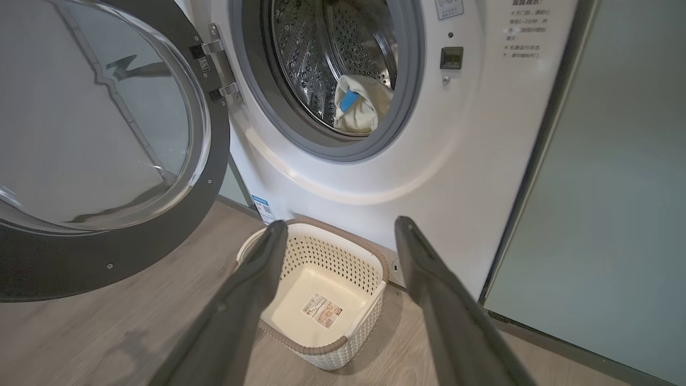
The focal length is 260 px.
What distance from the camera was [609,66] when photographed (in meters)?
0.195

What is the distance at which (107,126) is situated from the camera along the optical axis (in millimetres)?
395

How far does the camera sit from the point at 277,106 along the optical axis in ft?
1.616

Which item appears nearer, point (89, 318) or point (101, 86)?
point (101, 86)

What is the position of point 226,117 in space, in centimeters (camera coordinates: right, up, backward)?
(-22.4, 14.8, -51.5)

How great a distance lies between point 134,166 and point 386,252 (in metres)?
0.479

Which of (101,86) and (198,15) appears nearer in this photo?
(101,86)

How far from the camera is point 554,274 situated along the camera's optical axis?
1.098 feet

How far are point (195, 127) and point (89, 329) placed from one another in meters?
0.640

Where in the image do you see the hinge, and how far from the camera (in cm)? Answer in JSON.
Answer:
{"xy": [221, 65], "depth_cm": 46.9}

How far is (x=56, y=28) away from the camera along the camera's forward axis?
307 mm

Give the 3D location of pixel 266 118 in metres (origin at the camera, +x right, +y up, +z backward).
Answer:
(-0.145, 0.145, -0.516)

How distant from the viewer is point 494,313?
46.1 centimetres

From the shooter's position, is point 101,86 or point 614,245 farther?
point 101,86

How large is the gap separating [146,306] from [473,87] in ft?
2.884

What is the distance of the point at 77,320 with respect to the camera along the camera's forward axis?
681 mm

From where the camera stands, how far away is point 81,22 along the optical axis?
32.2 cm

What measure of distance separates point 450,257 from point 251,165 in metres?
0.475
